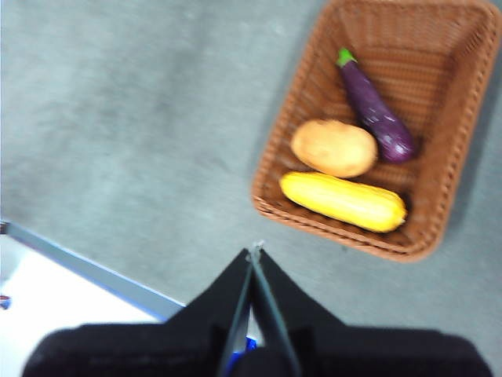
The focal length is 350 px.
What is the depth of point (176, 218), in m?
0.48
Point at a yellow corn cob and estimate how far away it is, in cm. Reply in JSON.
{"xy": [343, 202], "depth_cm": 36.4}
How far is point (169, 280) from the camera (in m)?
0.46
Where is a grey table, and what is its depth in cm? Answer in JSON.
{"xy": [118, 117], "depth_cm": 56.6}
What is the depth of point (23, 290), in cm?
52.4
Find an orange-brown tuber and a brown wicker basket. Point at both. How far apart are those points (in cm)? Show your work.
Orange-brown tuber: at (333, 148), depth ≈ 36.6 cm
Brown wicker basket: at (392, 47), depth ≈ 44.4 cm
Difference in the image plane ≈ 16.1 cm
Depth difference = 44.4 − 36.6 = 7.8 cm
Straight-line distance = √(difference in the image plane² + depth difference²) = √(16.1² + 7.8²) = 17.9 cm
